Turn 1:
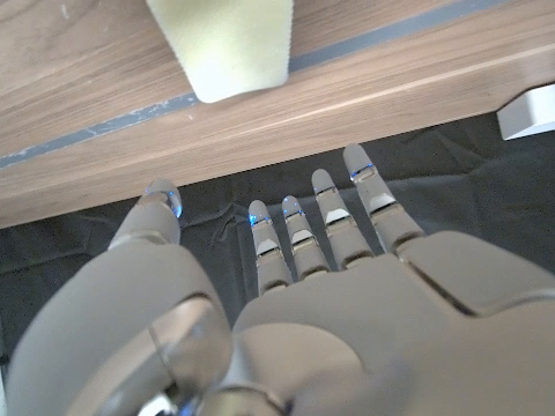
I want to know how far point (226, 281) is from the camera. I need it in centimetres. Its depth is about 50.3 cm.
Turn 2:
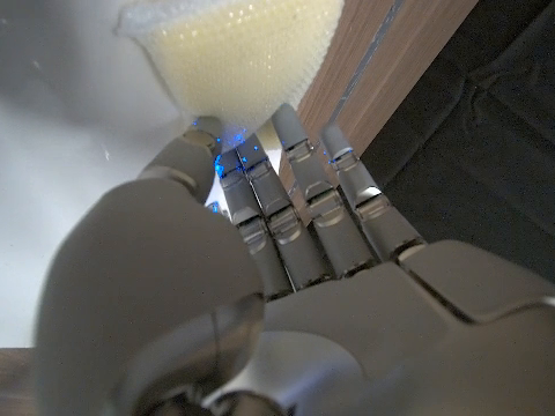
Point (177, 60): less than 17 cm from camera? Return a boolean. True
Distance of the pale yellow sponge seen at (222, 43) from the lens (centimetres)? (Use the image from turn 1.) Maybe 15.5 cm.
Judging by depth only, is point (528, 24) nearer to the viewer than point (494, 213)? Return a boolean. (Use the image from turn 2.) True
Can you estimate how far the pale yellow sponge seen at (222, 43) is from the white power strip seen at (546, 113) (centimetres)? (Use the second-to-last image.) Somewhere around 42.0 cm.
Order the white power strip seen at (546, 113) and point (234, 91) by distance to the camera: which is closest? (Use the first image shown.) That's point (234, 91).
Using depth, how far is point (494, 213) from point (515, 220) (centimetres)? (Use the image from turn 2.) ~2.9 cm
